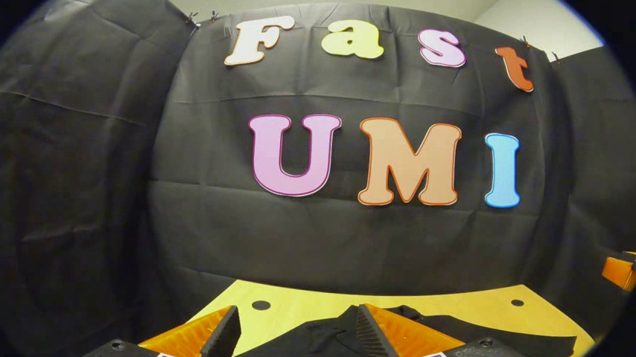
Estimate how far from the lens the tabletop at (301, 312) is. 21.2 inches or so.
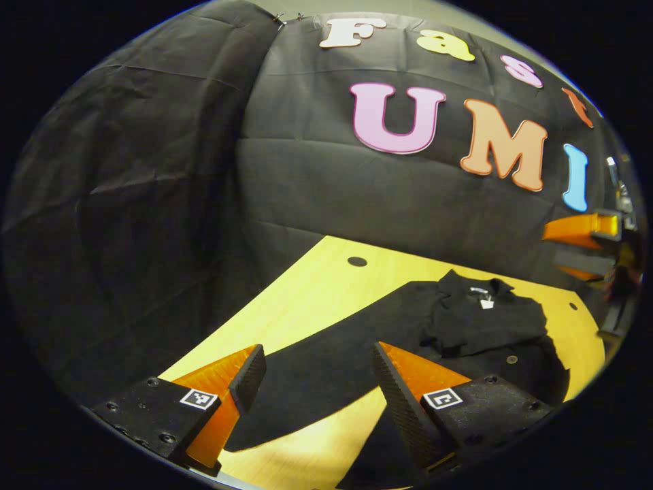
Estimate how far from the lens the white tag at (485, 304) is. 14.5 inches or so.
